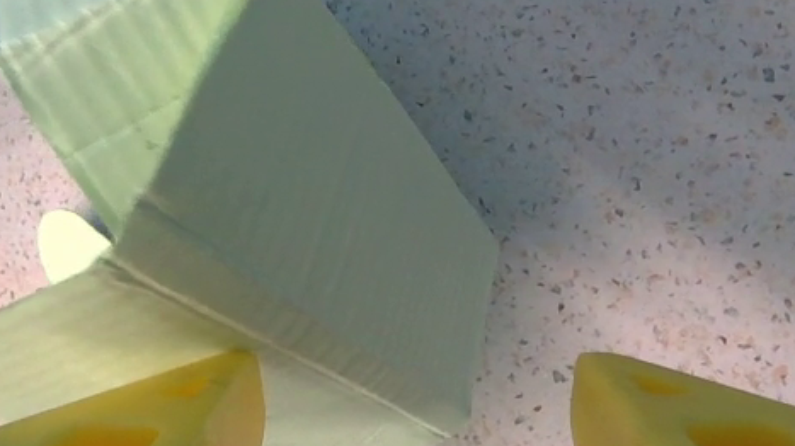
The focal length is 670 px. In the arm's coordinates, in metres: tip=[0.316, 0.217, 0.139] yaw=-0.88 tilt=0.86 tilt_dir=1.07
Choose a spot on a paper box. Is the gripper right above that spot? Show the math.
Paper box: at (291, 225)
Going straight down, the gripper lands at: (579, 372)
Gap right in the picture ≈ -0.013 m
Gap up in the picture ≈ 0.021 m
Picture right, in the arm's axes = (cos(yaw), sin(yaw)) = (cos(-0.88), sin(-0.88)) = (0.637, -0.771)
Picture up, in the arm's axes = (-sin(yaw), cos(yaw)) = (0.771, 0.637)
Move = gap right * picture right + gap up * picture up = -0.013 * (0.637, -0.771) + 0.021 * (0.771, 0.637) = (0.008, 0.023) m
Target = tip + move = (0.316, 0.217) + (0.008, 0.023) = (0.324, 0.240) m
Length of the move = sqrt(0.008^2 + 0.023^2) = 0.024 m
Lined up (within 0.02 m)? 0.024 >= 0.02, so no
